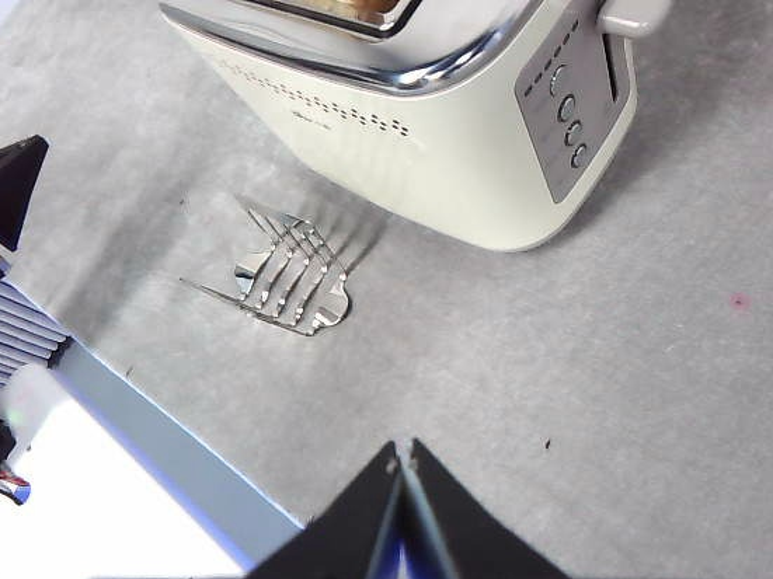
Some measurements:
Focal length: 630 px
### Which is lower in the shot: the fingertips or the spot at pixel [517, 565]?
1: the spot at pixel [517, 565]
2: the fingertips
1

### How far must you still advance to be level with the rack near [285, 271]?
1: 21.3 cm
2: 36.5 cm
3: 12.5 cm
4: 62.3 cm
2

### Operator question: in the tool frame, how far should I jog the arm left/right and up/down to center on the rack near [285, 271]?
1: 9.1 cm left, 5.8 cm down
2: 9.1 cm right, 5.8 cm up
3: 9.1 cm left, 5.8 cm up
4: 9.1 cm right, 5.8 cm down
1

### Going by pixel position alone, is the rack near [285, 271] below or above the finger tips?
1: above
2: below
1

